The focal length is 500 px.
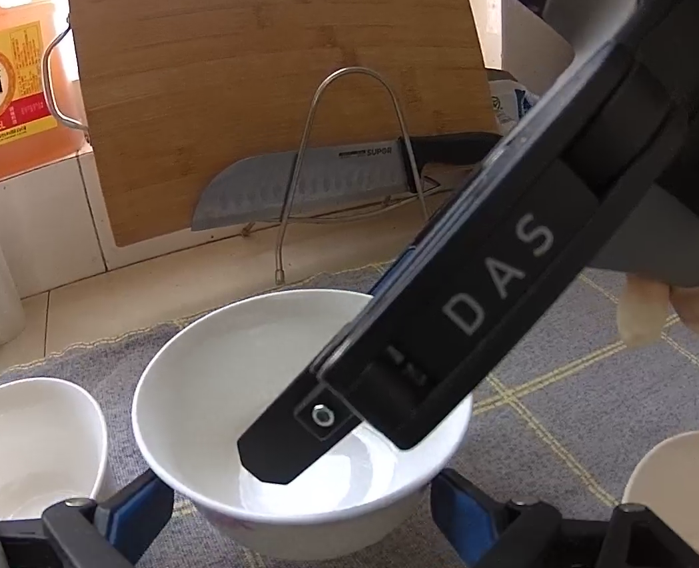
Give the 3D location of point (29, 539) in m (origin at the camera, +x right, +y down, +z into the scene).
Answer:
(-0.065, 0.051, 0.076)

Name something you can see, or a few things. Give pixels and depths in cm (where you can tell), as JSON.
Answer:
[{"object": "grey cloth mat", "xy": [610, 403], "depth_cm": 25.0}, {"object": "wire stand", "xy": [295, 170]}, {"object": "cutting board", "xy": [270, 69], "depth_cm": 33.9}]

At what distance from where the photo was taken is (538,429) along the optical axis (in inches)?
9.30

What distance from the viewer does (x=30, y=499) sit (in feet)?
0.602

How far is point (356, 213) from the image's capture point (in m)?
0.471

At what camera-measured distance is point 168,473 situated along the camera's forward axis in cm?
11.8

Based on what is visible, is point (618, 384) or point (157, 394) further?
point (618, 384)

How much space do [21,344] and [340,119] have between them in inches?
11.50

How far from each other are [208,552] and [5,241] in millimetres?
315

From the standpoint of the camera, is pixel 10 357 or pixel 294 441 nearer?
pixel 294 441

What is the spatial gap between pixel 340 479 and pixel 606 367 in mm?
196

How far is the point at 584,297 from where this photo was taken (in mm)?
346

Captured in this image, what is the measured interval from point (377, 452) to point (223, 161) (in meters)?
0.235

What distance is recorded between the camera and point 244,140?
0.337 metres

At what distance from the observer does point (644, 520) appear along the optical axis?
0.078m

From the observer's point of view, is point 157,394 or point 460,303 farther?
point 157,394

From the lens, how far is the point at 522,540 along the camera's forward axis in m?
0.079

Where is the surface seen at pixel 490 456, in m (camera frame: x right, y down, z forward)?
(0.069, 0.080, 0.221)
